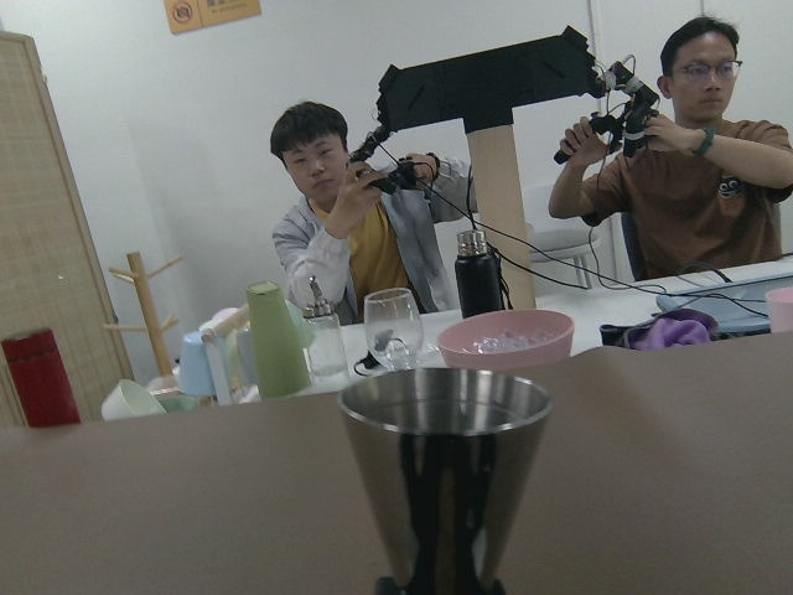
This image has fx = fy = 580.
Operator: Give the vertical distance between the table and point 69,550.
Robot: 0 millimetres
